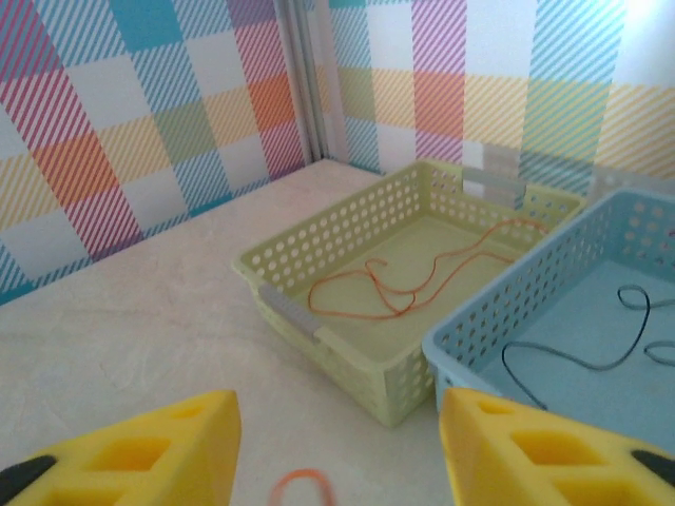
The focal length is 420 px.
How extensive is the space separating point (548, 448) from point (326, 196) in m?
0.617

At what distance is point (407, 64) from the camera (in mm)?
600

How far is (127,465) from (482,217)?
0.481 m

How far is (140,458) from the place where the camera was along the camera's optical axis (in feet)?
0.238

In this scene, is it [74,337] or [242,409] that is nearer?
[242,409]

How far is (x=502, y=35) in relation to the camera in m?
0.477

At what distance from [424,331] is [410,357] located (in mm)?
114

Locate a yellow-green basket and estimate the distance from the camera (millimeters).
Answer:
(316, 326), 307 millimeters

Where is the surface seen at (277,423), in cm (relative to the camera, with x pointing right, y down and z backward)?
(-4.5, 13.9, -33.9)

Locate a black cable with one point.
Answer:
[591, 365]

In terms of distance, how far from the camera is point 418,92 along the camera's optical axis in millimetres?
608

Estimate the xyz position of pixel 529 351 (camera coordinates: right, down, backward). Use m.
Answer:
(0.169, 0.083, -0.353)

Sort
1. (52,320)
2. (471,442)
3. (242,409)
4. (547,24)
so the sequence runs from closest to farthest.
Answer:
(471,442)
(242,409)
(547,24)
(52,320)

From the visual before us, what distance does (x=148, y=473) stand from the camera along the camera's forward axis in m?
0.060

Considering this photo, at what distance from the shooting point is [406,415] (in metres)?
0.324

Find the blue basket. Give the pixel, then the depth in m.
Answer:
[495, 337], 0.340 m

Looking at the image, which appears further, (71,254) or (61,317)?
(71,254)

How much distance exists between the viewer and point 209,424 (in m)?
0.075

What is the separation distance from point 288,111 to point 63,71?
372 mm

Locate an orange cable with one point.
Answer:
(415, 290)

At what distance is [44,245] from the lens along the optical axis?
61.3 centimetres
